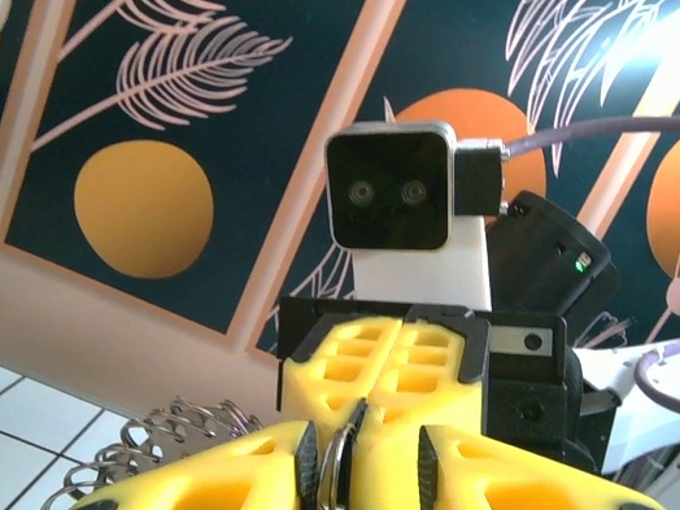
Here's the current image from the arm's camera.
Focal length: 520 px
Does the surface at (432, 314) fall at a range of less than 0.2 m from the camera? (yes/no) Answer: Yes
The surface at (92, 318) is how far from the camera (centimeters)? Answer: 68.9 cm
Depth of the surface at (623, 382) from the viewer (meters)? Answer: 0.297 m
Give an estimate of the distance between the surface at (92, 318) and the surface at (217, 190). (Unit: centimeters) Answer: 24.3 cm
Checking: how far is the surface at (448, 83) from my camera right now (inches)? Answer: 24.0 in
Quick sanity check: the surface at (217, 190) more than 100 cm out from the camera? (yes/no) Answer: No
